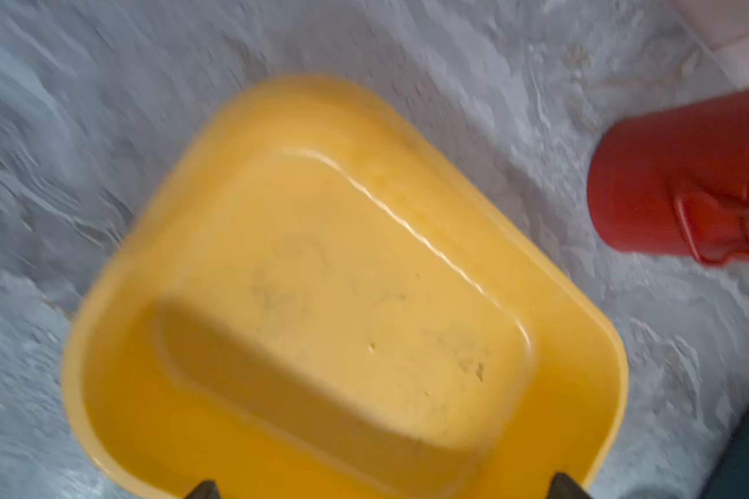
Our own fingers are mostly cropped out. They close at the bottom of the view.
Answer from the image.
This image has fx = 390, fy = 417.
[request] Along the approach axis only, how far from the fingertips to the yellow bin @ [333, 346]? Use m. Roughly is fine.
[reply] 0.12 m
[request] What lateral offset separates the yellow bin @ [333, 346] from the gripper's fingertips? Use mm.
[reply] 29 mm to the left
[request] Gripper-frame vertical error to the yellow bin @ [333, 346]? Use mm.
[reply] 49 mm down
